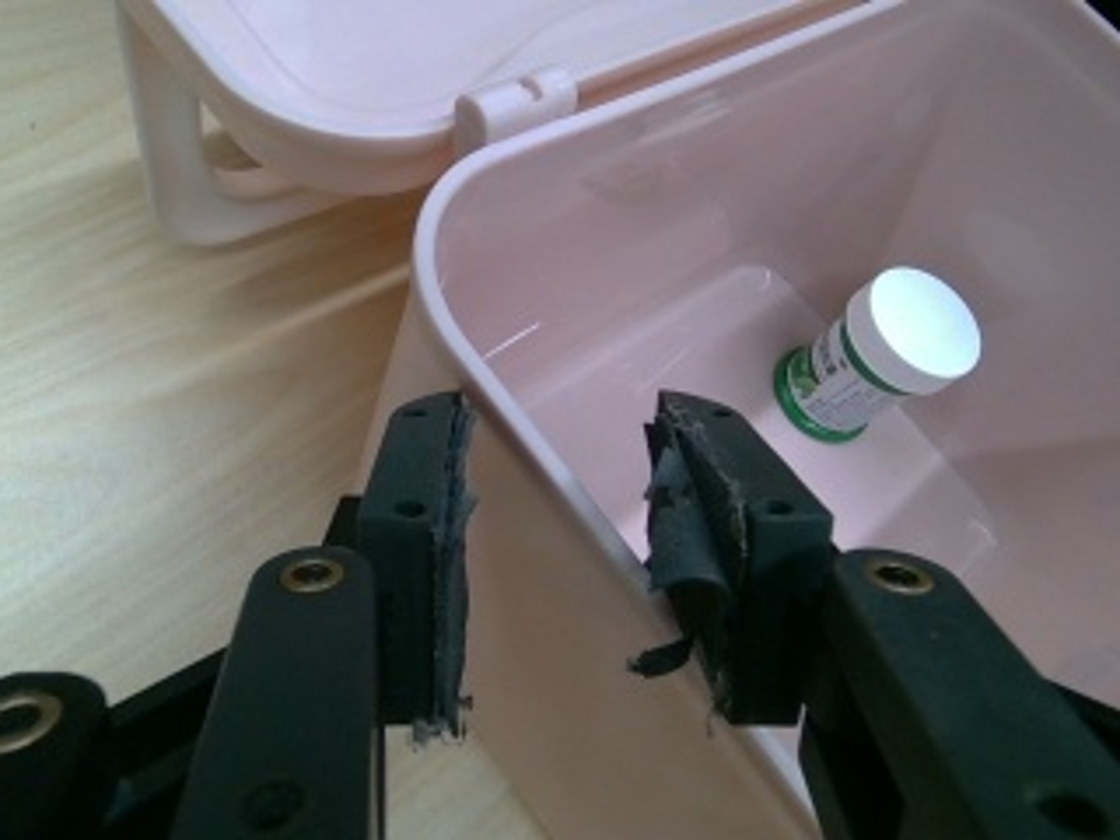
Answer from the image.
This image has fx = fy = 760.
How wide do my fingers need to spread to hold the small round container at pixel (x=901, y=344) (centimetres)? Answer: 3.3 cm
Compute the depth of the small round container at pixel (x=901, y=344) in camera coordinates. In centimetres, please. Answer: 23.0 cm
